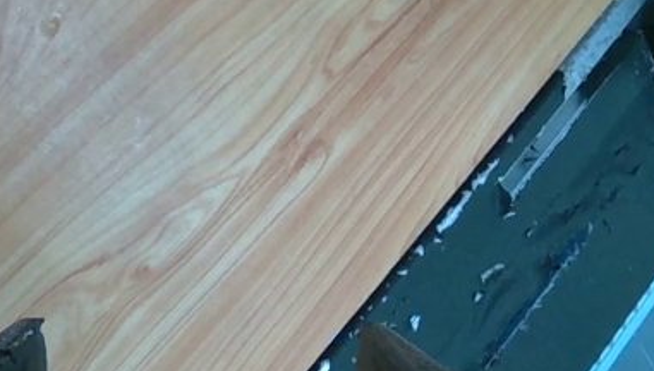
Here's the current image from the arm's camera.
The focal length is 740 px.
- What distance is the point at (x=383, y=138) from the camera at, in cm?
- Roughly 27.5 cm
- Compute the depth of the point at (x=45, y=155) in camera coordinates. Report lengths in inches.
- Roughly 8.0 in
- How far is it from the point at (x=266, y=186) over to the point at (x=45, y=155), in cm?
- Roughly 7.5 cm
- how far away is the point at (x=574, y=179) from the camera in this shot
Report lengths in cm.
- Roughly 33.6 cm
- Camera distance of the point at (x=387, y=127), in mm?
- Roughly 276 mm
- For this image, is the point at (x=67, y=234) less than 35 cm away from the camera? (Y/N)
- Y
